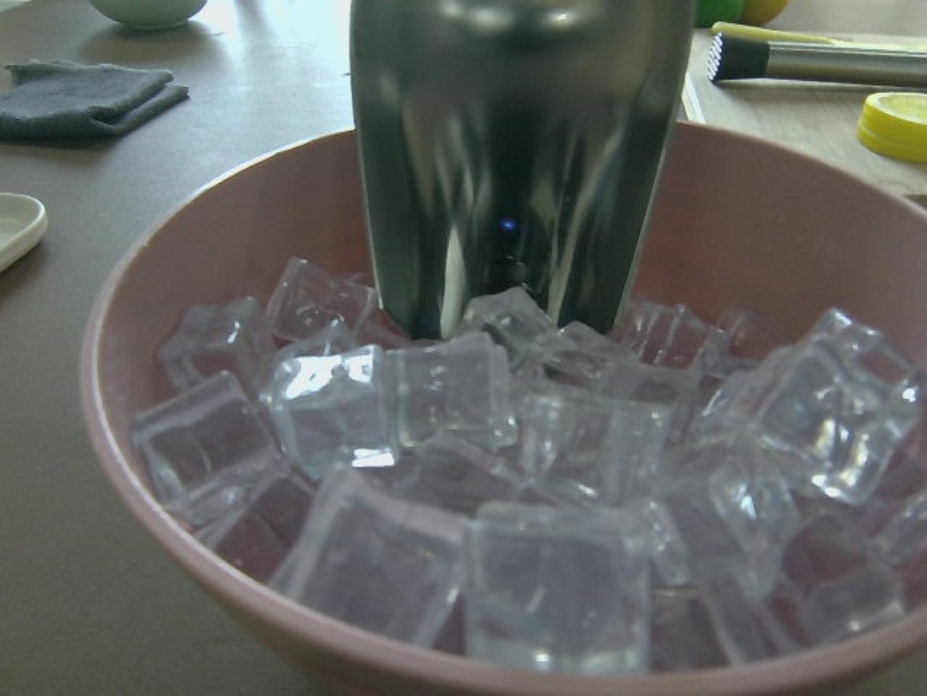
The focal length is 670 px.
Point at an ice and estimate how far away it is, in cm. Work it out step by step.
Position in the image: (558, 593)
Opposite edges: (465, 588), (648, 588)
Span in pixels = 648 - 465 = 183 px
Physical span ≈ 3.0 cm
Distance = focal length · physical span / span in pixels = 670 · 3.0 / 183 = 11.0 cm
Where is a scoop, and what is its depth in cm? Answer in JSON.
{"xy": [23, 221], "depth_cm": 35.4}
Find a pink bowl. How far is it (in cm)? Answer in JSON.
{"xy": [761, 228], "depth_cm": 21.0}
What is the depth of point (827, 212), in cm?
19.1
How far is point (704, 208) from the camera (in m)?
0.223
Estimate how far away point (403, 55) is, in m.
0.180
